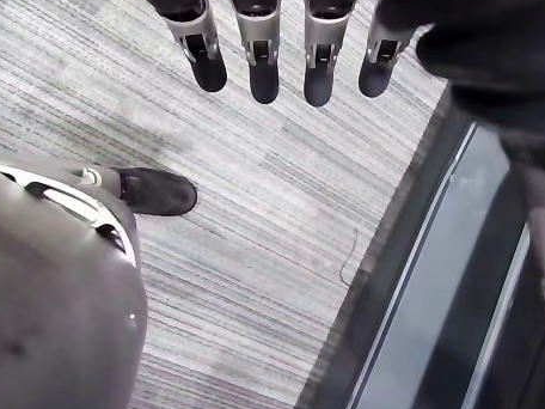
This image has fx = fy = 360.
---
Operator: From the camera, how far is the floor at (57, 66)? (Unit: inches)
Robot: The floor at (57, 66) is at a depth of 20.0 inches.
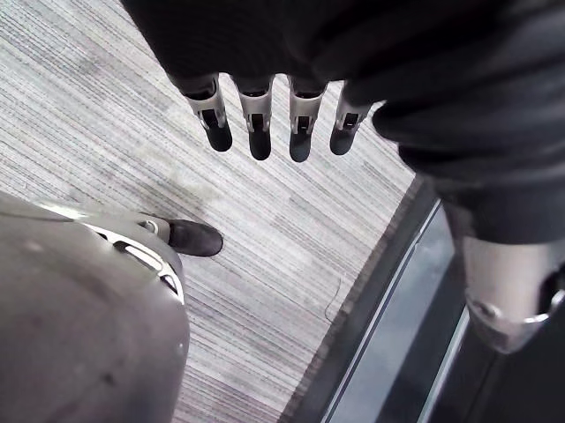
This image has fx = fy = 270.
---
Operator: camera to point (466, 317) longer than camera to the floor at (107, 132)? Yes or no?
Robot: Yes.
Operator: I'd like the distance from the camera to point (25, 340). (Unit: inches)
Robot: The camera sees point (25, 340) at a depth of 3.0 inches.
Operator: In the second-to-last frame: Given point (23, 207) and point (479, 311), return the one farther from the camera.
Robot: Checking point (23, 207) against point (479, 311), the farther from the camera turns out to be point (479, 311).
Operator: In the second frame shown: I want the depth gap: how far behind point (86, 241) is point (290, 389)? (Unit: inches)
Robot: Relative to the camera, point (290, 389) is deeper than point (86, 241) by 17.1 inches.
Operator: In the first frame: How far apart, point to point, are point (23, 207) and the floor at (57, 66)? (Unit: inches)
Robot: From point (23, 207) to the floor at (57, 66) it is 16.2 inches.
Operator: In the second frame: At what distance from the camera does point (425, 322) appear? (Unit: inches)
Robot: The distance from the camera to point (425, 322) is 21.4 inches.
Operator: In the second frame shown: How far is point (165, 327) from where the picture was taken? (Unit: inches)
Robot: Point (165, 327) appears at a camera distance of 6.2 inches.
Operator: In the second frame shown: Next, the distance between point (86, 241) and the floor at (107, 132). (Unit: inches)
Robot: The actual distance between point (86, 241) and the floor at (107, 132) is close to 17.7 inches.
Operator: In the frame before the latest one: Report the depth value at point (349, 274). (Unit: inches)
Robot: Relative to the camera, point (349, 274) sits at a depth of 25.0 inches.
